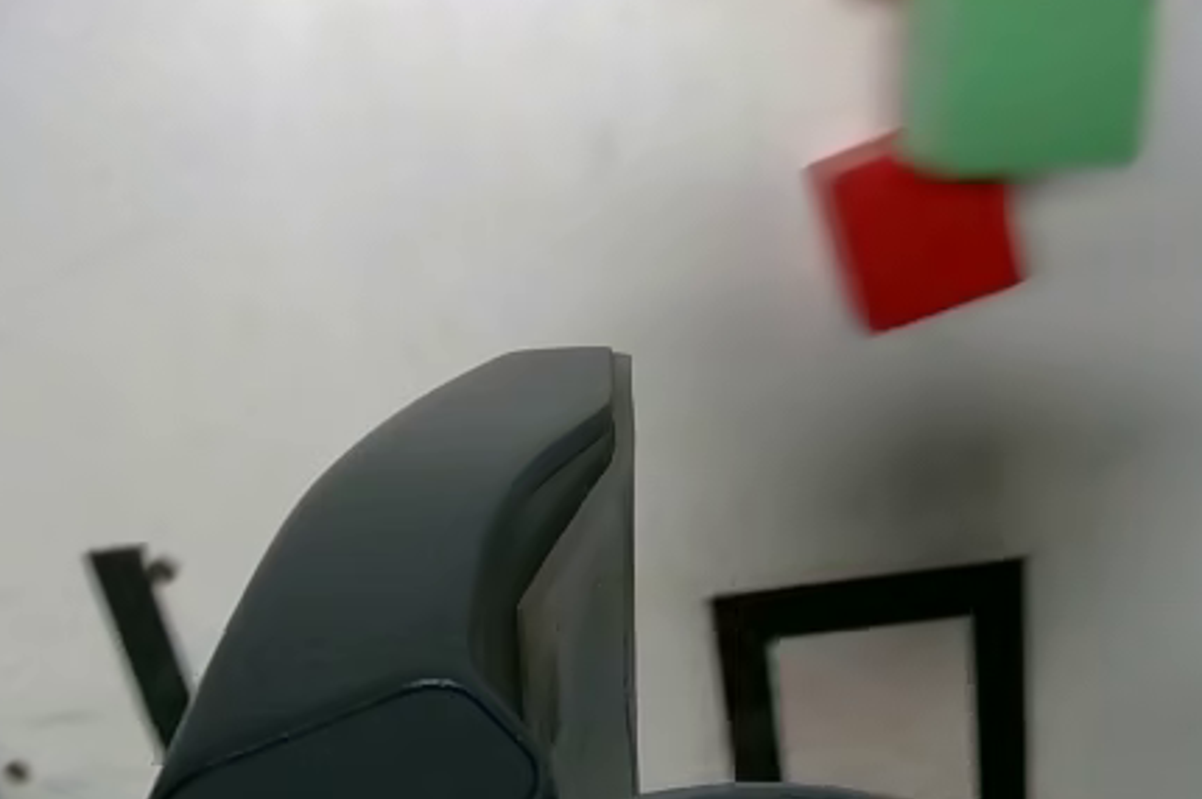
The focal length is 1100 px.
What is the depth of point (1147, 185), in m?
0.282
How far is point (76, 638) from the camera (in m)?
0.356
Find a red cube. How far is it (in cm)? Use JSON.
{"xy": [915, 236], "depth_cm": 27.0}
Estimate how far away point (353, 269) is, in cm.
30.5
